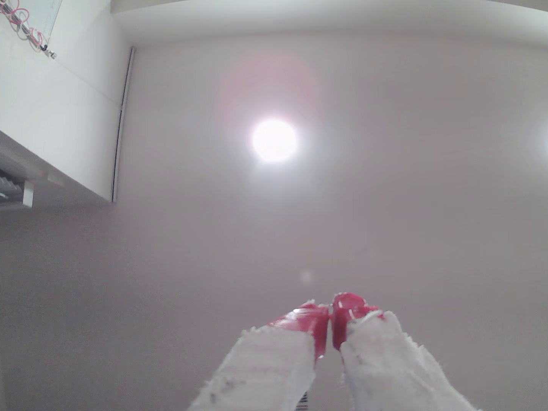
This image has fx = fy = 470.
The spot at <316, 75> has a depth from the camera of 0.39 m.
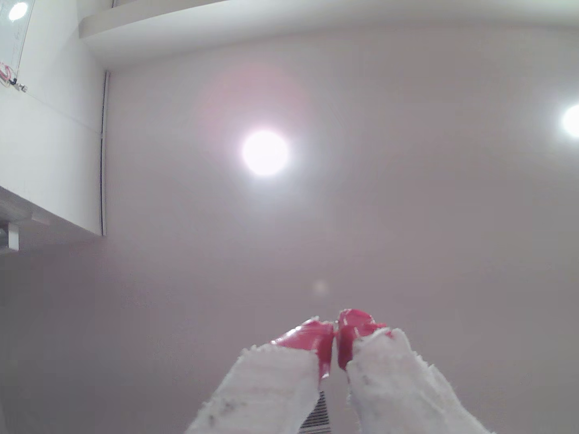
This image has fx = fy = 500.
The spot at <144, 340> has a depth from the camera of 0.80 m.
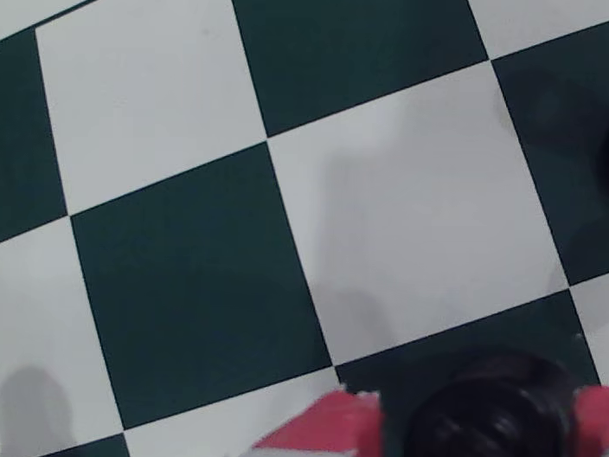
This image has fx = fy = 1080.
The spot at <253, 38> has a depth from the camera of 0.17 m.
